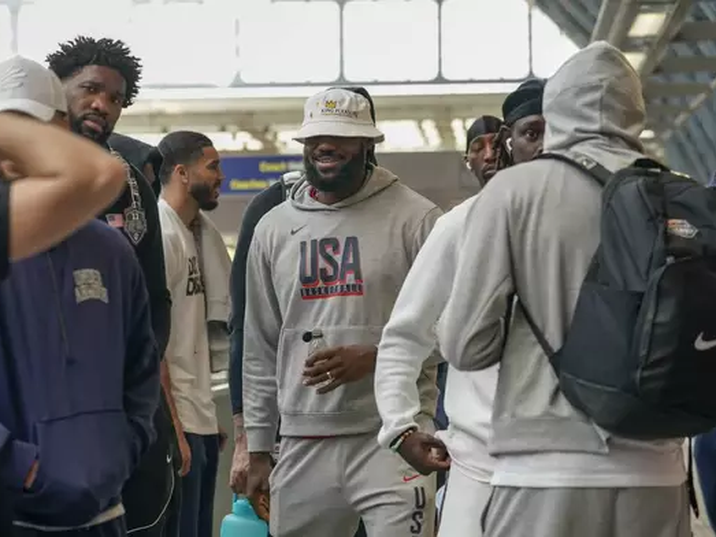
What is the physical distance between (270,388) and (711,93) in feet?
59.6

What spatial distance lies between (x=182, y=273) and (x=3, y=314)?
120 inches

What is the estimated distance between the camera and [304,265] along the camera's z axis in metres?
4.88

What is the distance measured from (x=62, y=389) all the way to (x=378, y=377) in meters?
1.00

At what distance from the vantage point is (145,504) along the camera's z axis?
4.14 meters

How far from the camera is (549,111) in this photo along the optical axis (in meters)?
3.26

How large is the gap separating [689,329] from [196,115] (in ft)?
89.5

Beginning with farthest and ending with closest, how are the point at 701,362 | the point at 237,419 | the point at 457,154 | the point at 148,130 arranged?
the point at 148,130
the point at 457,154
the point at 237,419
the point at 701,362

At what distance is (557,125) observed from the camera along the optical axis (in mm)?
3230

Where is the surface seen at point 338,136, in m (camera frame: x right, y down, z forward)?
(-0.06, -0.44, 4.98)

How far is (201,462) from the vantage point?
5891mm

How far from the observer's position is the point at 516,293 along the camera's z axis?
3.09 m

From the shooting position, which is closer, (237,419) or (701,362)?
(701,362)

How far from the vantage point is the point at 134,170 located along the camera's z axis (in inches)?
172

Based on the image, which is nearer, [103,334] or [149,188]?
[103,334]

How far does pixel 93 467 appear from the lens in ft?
9.29

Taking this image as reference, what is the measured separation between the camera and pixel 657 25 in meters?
14.7

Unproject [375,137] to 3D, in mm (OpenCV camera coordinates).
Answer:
(60, -441, 5022)

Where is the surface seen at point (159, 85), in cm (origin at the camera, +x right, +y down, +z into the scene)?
(-359, -331, 2682)

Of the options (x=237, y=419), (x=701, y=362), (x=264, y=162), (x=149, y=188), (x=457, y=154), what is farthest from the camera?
(x=264, y=162)

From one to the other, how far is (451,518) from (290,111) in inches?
1024

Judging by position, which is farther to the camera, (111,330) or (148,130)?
(148,130)

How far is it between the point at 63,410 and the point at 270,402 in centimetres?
225
